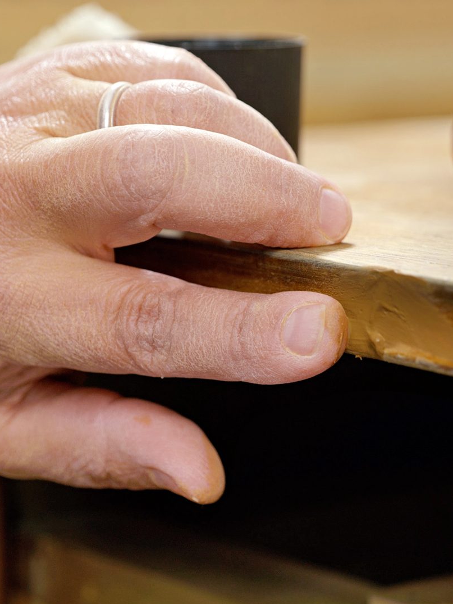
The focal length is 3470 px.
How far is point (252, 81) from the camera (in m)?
0.840
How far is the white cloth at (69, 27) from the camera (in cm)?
92.4
